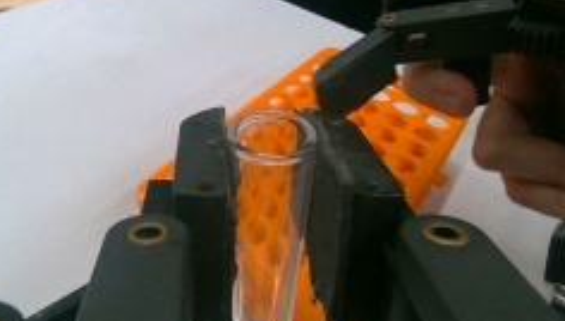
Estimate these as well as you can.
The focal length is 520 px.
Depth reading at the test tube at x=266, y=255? about 9.1 cm
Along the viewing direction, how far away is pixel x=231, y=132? about 9.2 cm
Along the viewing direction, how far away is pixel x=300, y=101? about 36.5 cm
